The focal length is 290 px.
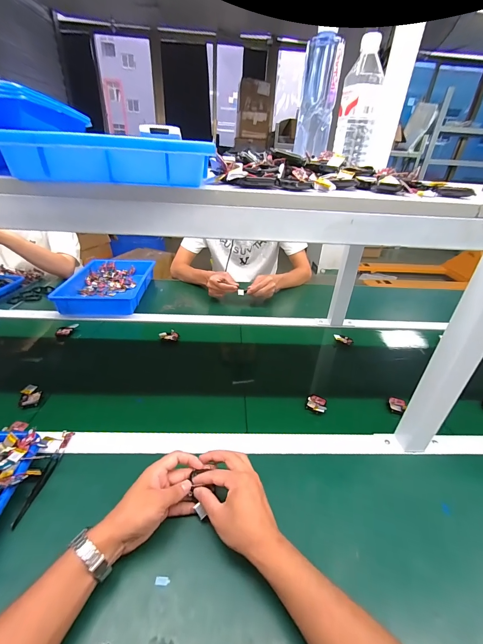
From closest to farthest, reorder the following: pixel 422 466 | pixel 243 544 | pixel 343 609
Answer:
1. pixel 343 609
2. pixel 243 544
3. pixel 422 466

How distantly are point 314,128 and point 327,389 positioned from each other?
726mm

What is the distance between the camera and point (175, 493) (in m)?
0.384

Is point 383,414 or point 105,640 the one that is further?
point 383,414

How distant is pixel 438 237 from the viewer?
0.347m

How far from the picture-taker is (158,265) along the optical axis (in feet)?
8.530

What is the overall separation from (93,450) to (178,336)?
34.0cm

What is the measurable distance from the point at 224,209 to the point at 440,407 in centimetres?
44.7

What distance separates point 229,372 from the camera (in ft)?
3.969

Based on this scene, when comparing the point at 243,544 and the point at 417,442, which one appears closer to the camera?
the point at 243,544

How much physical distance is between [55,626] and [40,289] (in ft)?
3.046

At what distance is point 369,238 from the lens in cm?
34.9

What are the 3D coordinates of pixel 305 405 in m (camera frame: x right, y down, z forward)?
(0.133, 0.174, 0.595)

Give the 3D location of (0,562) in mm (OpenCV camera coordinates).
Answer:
(-300, 299, 356)

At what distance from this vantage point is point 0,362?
1.328 m

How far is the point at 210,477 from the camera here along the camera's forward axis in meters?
0.387

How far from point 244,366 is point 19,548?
881mm

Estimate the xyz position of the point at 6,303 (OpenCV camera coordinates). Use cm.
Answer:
(-72.7, -5.9, 88.2)

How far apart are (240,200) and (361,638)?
17.99 inches

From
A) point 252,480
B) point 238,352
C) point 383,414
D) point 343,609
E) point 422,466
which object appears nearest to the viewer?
point 343,609

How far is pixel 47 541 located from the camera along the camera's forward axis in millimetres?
394

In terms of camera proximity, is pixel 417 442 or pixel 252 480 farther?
pixel 417 442

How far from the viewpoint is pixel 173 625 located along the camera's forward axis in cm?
31.7
